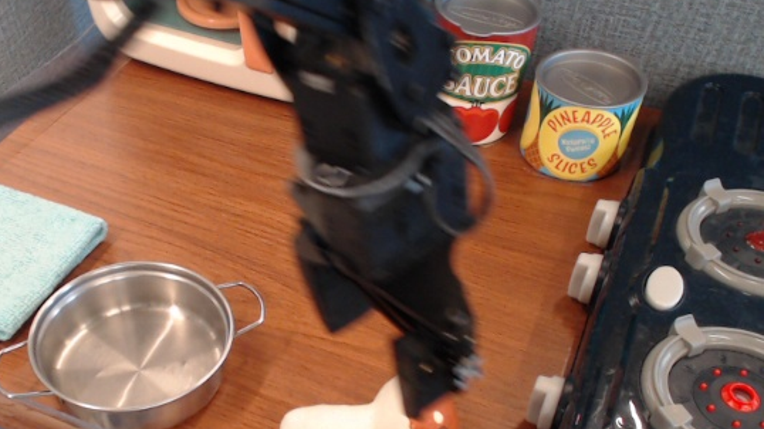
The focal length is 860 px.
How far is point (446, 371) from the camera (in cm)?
29.7
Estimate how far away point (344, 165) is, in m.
0.267
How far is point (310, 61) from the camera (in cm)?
25.1
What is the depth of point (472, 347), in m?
0.307
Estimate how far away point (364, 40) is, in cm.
25.4
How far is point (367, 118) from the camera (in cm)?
24.8
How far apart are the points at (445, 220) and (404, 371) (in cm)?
5.5
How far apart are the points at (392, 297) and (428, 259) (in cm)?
2.0
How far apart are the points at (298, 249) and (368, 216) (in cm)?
6.8
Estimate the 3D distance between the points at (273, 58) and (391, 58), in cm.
4.2
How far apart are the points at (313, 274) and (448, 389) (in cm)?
6.9
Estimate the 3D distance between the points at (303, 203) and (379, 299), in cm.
4.8
